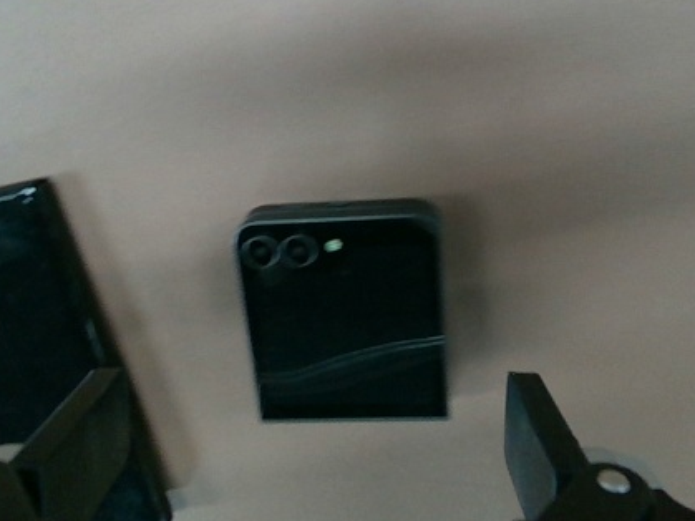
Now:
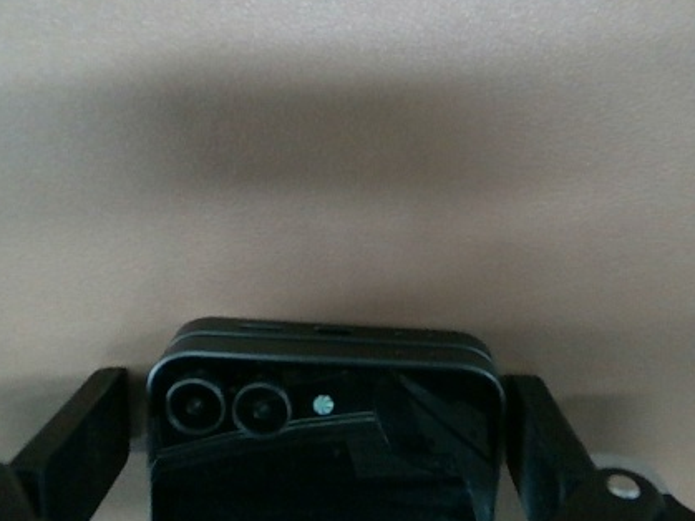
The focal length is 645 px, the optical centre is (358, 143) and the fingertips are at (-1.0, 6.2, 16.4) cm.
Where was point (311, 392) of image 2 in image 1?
[327, 237]
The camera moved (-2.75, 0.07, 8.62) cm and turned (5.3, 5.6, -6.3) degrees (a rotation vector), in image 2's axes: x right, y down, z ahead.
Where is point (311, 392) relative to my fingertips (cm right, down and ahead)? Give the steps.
In image 1: (327, 237)
Lens distortion: small
Corrected for the turn = (327, 237) rotated by (-5.3, -5.6, 6.3) degrees = (248, 293)
Shift in y = 293 − 392 = -99 px
Pixels from centre = 293 − 143 = 150 px
Depth = (focal length × move down − pixels from centre × move ahead) / shift = (645 × 0.07 − 150 × 8.62) / (-99) = (45.15 − 1293) / (-99) = -1247.85 / (-99) = 12.6 cm
Right of the camera = (x − centre x) × depth / focal length = (311 − 358) × 12.6 / 645 = -0.9 cm
Down from the camera = (y − centre y) × depth / focal length = (392 − 143) × 12.6 / 645 = 4.9 cm
From the fingertips = (right, down, depth) − fingertips = (-0.9, 4.9, 12.6) − (-1.0, 6.2, 16.4) = (0.1, -1.3, -3.8) cm
Between the fingers? maybe
